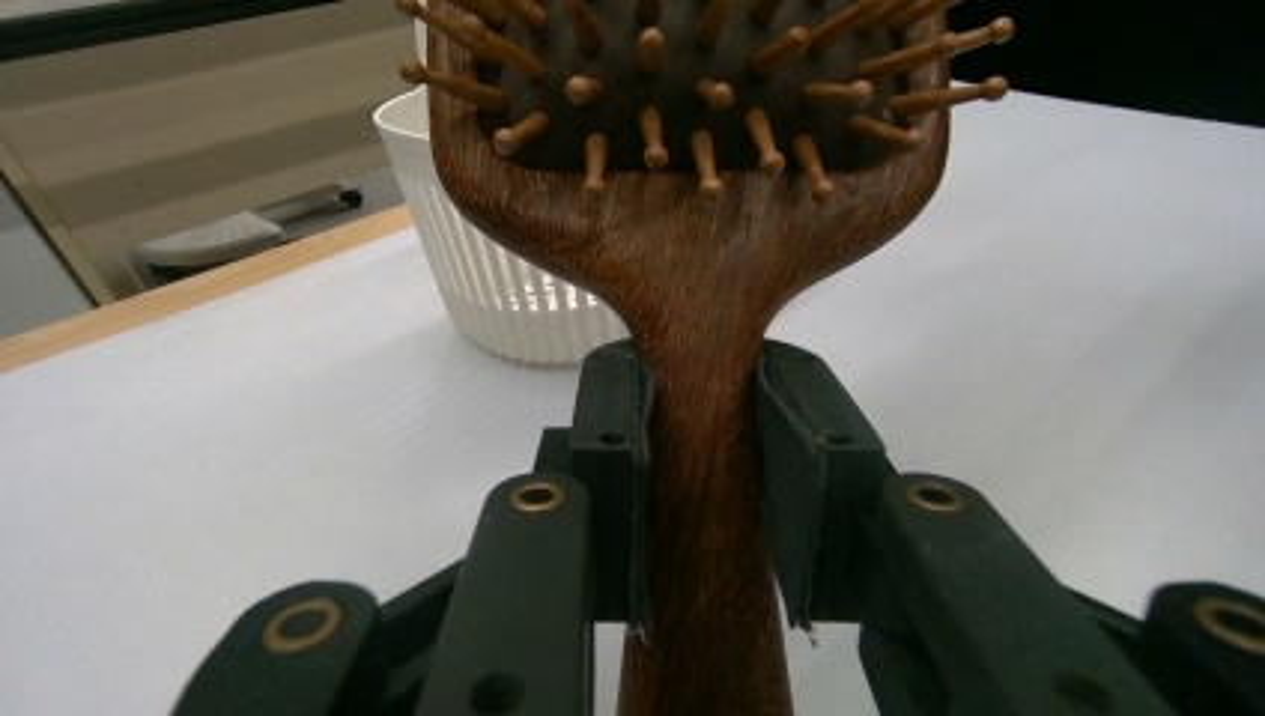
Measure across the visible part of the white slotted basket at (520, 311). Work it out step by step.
Actual span ≈ 11.4 cm
Edge pixels: (379, 136), (569, 361)
Apparent span = √((569 - 379)² + (361 - 136)²) = 294 px
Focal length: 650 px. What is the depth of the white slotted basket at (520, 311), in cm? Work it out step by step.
Distance from the camera = focal length · actual span / apparent span = 650 · 11.4 / 294 = 25.2 cm
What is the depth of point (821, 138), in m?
0.083
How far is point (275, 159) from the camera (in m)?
1.269
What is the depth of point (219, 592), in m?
0.204
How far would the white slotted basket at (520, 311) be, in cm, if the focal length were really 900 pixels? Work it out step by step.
Distance from the camera = focal length · actual span / apparent span = 900 · 11.4 / 294 = 34.9 cm
